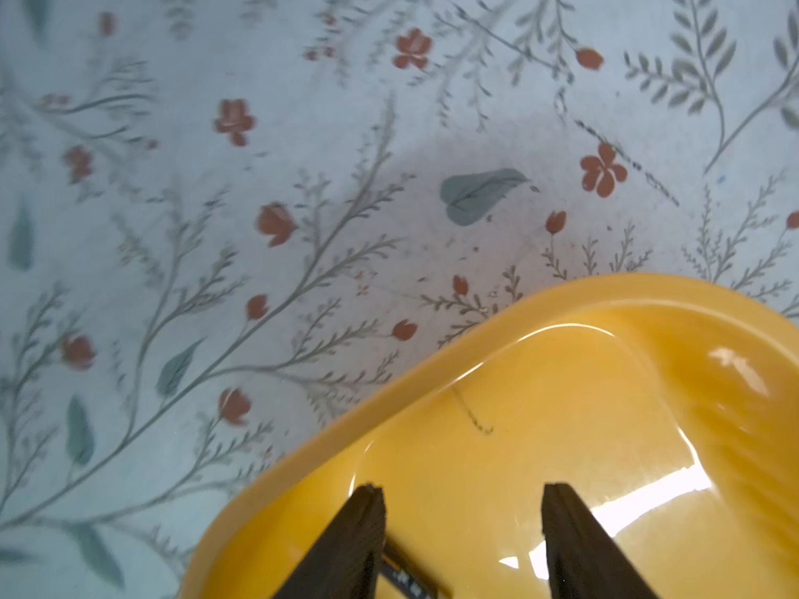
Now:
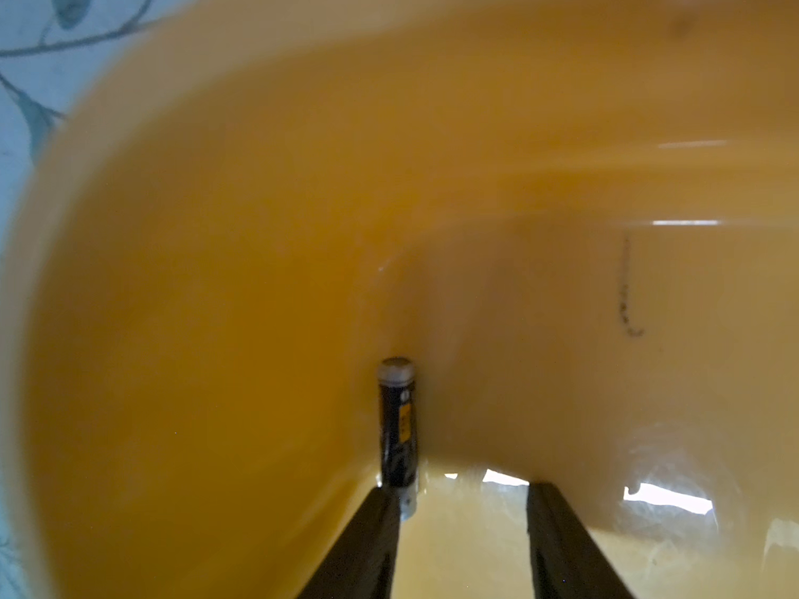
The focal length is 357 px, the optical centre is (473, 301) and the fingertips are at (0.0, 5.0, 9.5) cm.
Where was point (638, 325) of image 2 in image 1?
[488, 426]
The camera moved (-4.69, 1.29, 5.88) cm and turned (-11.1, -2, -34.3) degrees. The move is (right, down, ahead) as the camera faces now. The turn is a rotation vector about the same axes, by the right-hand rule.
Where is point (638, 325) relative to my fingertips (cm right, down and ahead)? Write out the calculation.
Same point in image 1: (488, 426)
Lens distortion: small
Corrected for the turn = (488, 426) rotated by (11.1, 2, 34.3) degrees = (449, 347)
Shift in x = 449 − 638 = -189 px
Pixels from centre = 449 − 473 = -24 px
Depth = (focal length × move right − pixels from centre × move ahead) ÷ shift = (357 × (-4.69) − (-24) × 5.88) ÷ (-189) = (-1674.33 − (-141.12)) ÷ (-189) = -1533.21 ÷ (-189) = 8.1 cm
Right of the camera = (x − centre x) × depth ÷ focal length = (638 − 473) × 8.1 ÷ 357 = 3.7 cm
Down from the camera = (y − centre y) × depth ÷ focal length = (325 − 301) × 8.1 ÷ 357 = 0.5 cm
From the fingertips = (right, down, depth) − fingertips = (3.7, 0.5, 8.1) − (0.0, 5.0, 9.5) = (3.7, -4.5, -1.4) cm
Between the fingers? no
